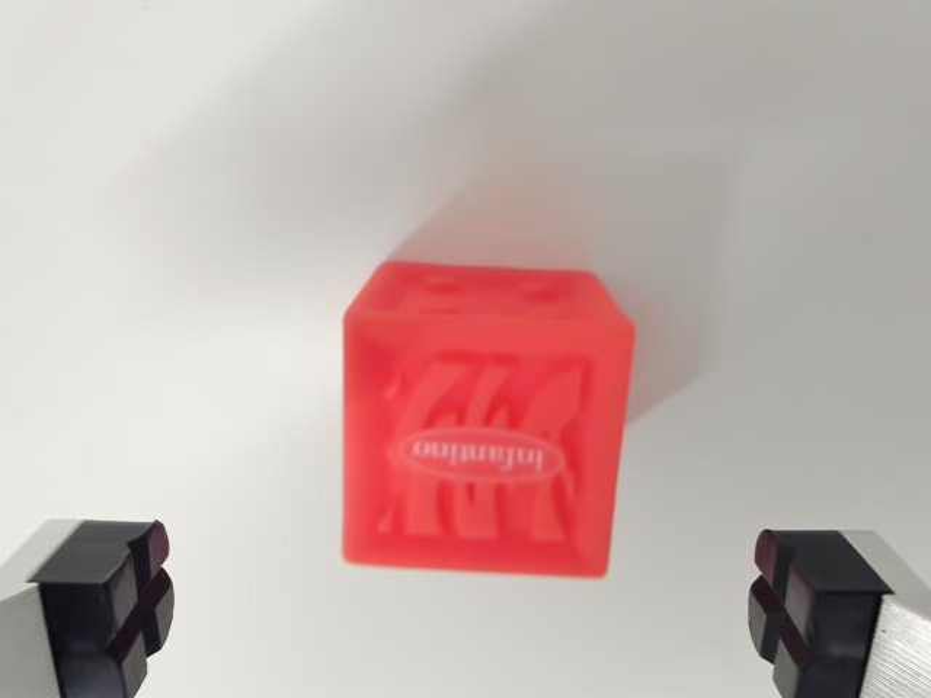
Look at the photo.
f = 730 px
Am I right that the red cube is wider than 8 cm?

No.

